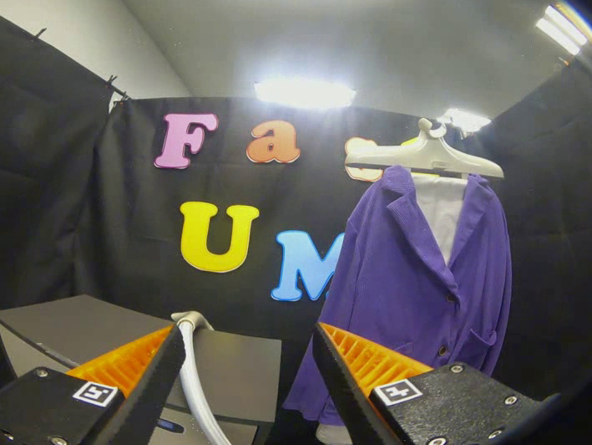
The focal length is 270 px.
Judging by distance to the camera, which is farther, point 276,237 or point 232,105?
point 232,105

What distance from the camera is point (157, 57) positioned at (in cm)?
179.5

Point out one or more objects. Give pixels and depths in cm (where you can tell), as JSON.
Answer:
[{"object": "smooth plastic hanger", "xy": [428, 156]}, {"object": "white hose", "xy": [211, 419]}, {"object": "purple jacket", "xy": [416, 285], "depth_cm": 46.5}]

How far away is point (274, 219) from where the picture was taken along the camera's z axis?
1.097 meters

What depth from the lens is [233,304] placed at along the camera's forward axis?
100.5cm

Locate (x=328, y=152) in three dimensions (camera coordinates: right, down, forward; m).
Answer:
(0.151, -0.347, 1.164)

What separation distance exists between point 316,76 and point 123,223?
2.731 m

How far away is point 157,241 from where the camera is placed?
38.97 inches

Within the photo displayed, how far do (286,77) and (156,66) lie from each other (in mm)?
1463

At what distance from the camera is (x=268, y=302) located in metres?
1.020

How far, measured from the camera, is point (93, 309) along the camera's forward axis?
484mm

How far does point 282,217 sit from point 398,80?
104.65 inches

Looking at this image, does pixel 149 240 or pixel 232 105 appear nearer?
pixel 149 240

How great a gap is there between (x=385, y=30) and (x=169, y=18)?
6.163 ft

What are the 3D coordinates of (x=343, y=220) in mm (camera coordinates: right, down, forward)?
(193, -9, 1091)

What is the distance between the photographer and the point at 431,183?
0.514 metres

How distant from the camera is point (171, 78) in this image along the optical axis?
2.192m

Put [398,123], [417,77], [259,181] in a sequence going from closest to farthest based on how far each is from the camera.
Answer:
[259,181]
[398,123]
[417,77]
